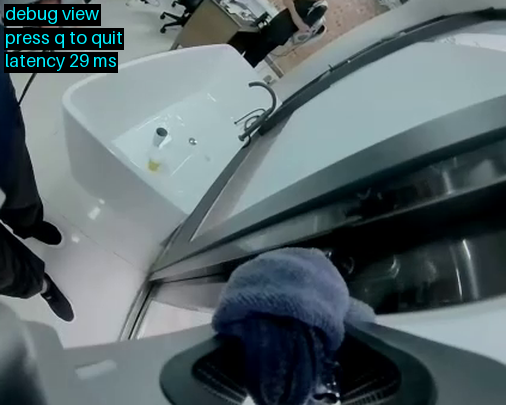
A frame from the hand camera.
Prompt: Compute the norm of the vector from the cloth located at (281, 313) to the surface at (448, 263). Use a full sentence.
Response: The cloth located at (281, 313) and the surface at (448, 263) are 13.9 cm apart.

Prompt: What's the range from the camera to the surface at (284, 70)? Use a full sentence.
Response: The surface at (284, 70) has a depth from the camera of 292.5 cm.

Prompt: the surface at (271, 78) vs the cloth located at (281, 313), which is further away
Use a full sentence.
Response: Of the surface at (271, 78) and the cloth located at (281, 313), the one farther from the camera is the surface at (271, 78).

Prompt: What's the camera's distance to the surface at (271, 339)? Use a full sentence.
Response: Relative to the camera, the surface at (271, 339) sits at a depth of 7.0 cm.

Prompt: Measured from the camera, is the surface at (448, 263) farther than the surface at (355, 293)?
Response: no

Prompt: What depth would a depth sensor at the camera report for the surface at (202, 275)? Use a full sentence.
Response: Seen from the camera, the surface at (202, 275) lies at a depth of 43.1 cm.

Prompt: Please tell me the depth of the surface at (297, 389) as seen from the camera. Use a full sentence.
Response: The depth of the surface at (297, 389) is 6.1 cm.

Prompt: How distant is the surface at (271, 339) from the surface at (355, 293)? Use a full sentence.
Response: A straight line from the surface at (355, 293) to the surface at (271, 339) would be 10.9 cm long.

